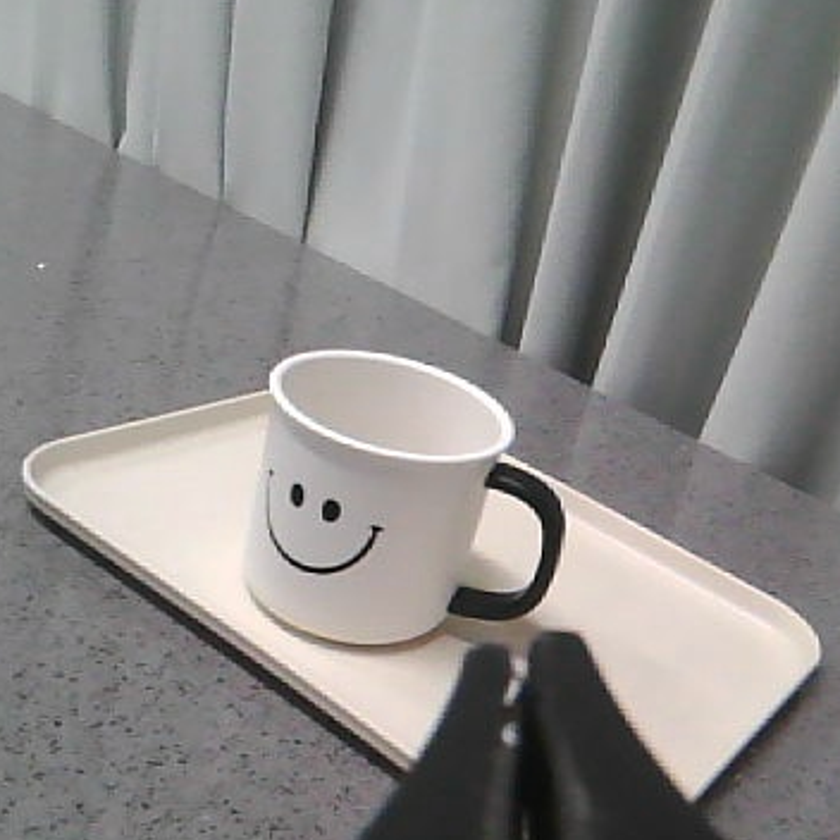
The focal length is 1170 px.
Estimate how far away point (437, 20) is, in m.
0.78
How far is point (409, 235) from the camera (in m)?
0.84
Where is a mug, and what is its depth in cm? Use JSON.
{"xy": [387, 583], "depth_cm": 43.0}
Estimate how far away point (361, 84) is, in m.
0.86
